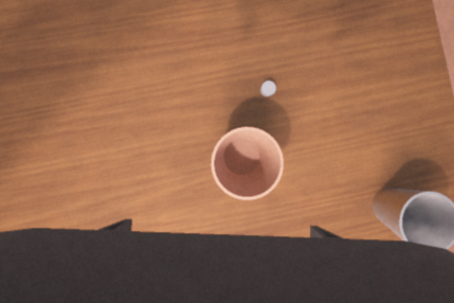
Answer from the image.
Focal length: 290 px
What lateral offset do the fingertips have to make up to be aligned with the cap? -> 0.066 m right or so.
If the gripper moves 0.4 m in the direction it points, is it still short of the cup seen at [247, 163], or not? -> No.
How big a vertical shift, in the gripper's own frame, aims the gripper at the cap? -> 0.106 m up relative to the gripper axis.
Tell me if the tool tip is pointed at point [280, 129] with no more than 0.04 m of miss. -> No.
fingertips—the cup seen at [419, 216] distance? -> Estimated at 0.404 m.
